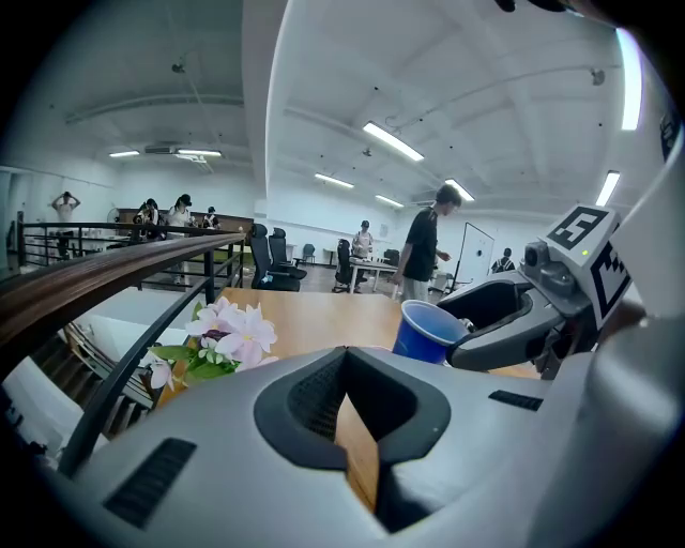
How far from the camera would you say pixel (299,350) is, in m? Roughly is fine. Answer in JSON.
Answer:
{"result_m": 0.41}
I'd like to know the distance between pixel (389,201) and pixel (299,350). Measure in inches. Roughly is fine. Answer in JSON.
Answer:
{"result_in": 258}
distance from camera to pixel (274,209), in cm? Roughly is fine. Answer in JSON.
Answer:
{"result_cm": 493}
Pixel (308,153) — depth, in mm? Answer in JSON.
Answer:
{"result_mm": 3814}
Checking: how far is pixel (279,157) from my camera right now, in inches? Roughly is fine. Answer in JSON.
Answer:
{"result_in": 156}
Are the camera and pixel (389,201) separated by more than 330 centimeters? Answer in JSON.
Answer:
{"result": true}
